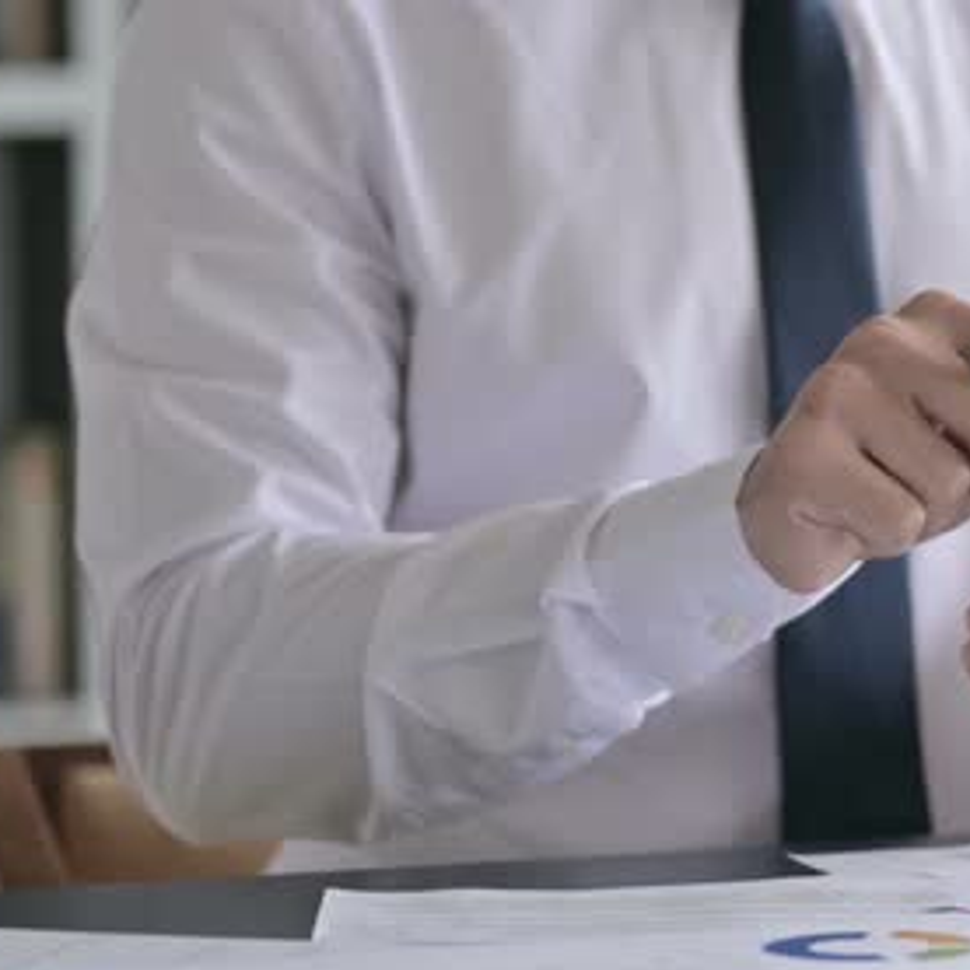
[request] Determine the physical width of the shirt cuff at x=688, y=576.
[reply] About 9.9 centimetres.
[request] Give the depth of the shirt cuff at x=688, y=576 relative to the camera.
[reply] About 199.3 centimetres.
